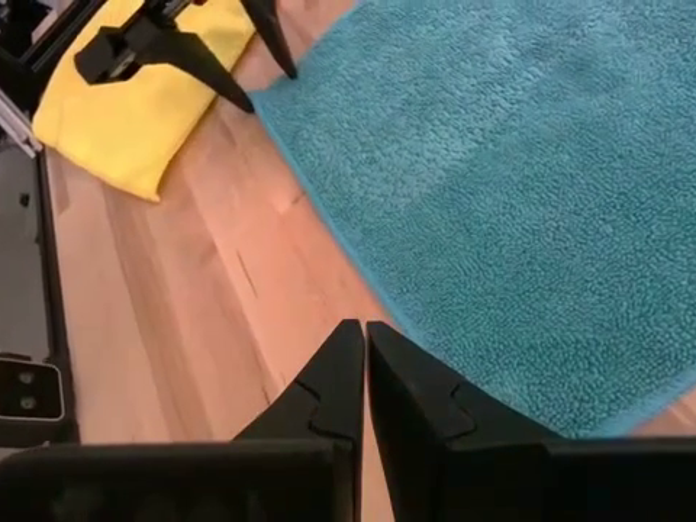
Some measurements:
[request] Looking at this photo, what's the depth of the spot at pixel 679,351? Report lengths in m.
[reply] 0.162 m
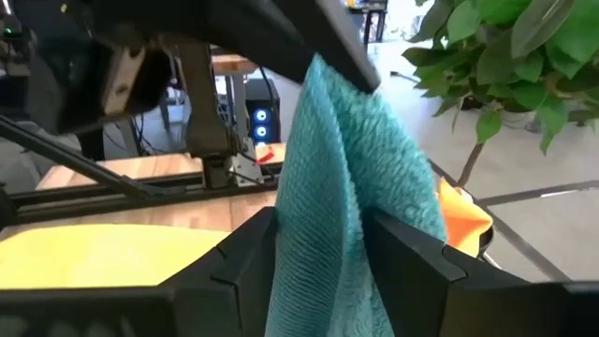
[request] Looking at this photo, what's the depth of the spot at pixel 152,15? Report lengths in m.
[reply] 0.086 m
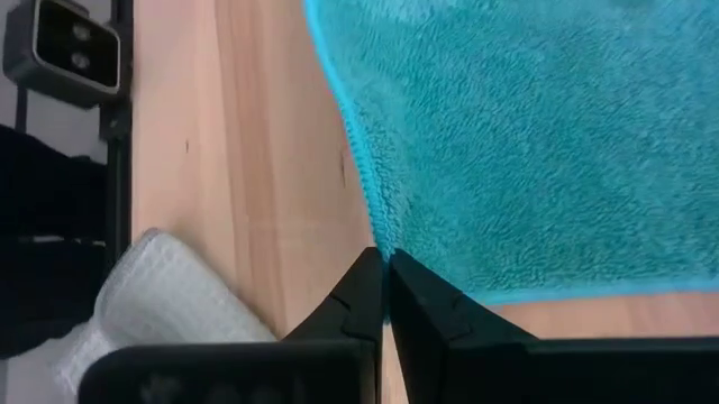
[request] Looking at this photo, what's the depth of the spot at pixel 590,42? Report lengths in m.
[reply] 0.141 m
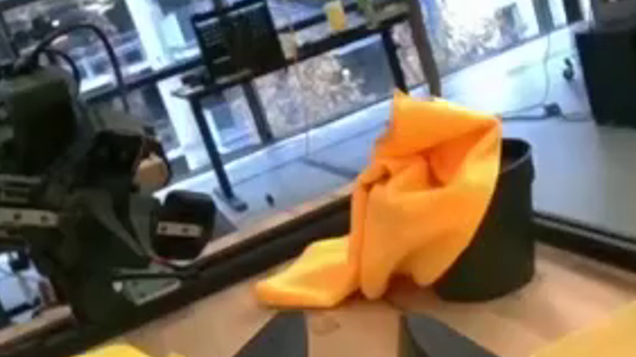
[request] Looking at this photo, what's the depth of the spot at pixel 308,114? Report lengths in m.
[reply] 4.812 m
